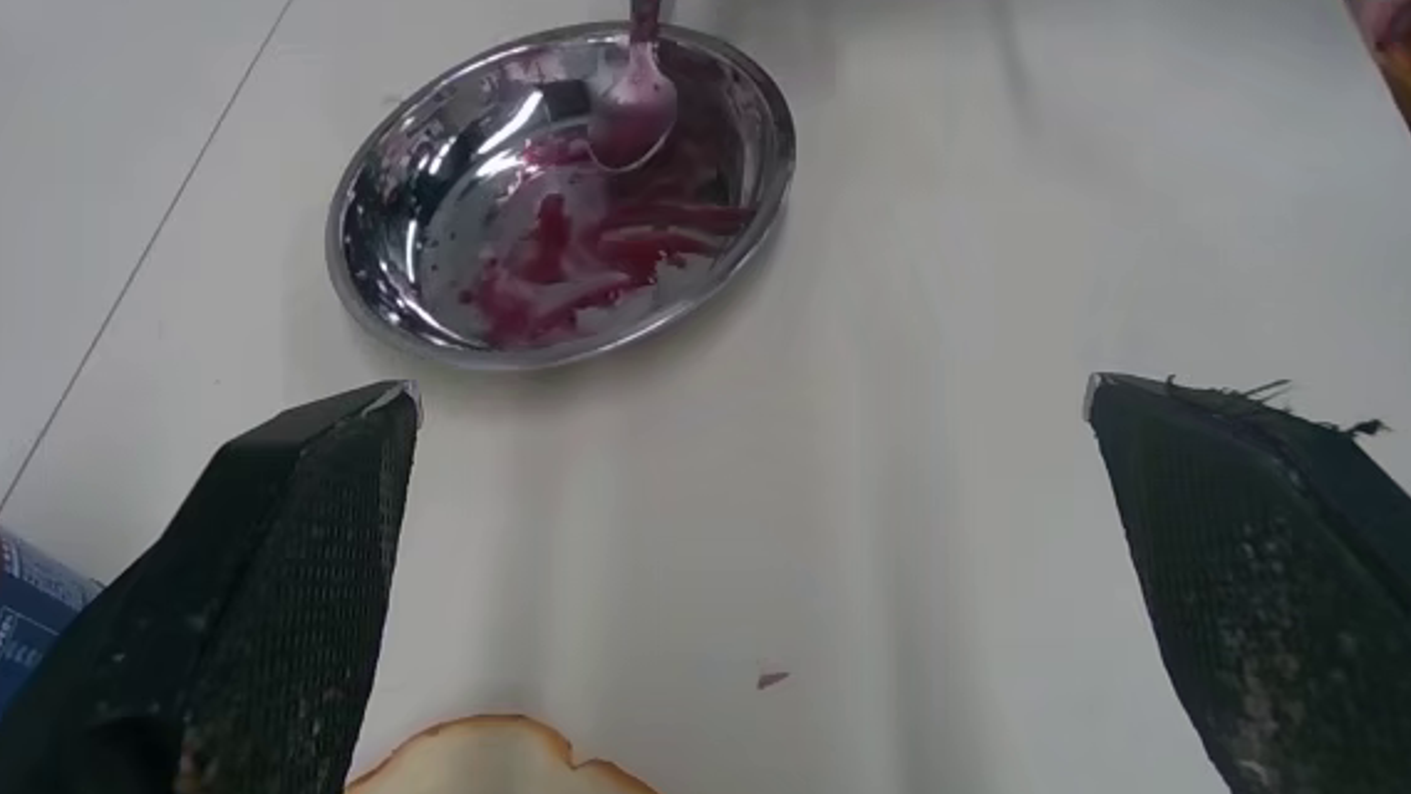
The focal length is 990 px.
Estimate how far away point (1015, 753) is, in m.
0.189
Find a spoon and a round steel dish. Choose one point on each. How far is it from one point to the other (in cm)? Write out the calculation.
Spoon: at (636, 115), depth ~ 30.8 cm
Round steel dish: at (487, 246), depth ~ 29.6 cm
Difference across the image ~ 6.1 cm
Depth difference = 30.8 - 29.6 = 1.2 cm
Total distance = sqrt(difference across the image**2 + depth difference**2) = sqrt(6.1**2 + 1.2**2) = 6.2 cm
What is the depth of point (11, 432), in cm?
29.4
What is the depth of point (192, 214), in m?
0.341
